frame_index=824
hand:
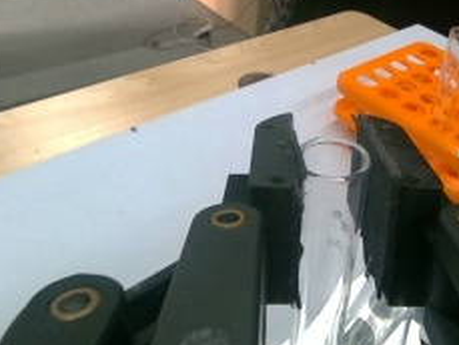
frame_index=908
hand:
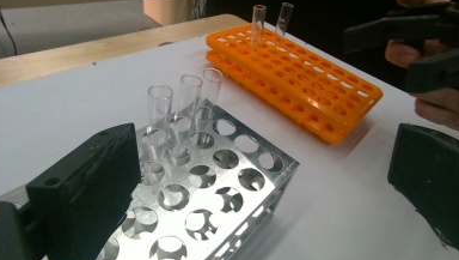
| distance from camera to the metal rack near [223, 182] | 17.0 cm. |
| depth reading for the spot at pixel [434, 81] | 16.5 cm. |
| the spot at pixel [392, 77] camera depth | 96.9 cm. |
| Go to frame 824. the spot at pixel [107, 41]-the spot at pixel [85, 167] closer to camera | The spot at pixel [85, 167]. |
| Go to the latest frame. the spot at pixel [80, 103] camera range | 30.8 cm. |
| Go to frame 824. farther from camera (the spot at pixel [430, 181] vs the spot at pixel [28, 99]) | The spot at pixel [28, 99]. |
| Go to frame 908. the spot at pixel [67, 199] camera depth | 5.7 cm. |
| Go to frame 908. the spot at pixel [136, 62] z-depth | 39.1 cm. |
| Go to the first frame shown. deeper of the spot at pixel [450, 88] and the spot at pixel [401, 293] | The spot at pixel [450, 88]. |
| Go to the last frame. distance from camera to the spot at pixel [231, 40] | 39.1 cm. |
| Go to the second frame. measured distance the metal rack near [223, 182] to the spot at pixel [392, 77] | 104.4 cm. |
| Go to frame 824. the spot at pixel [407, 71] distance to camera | 34.2 cm. |
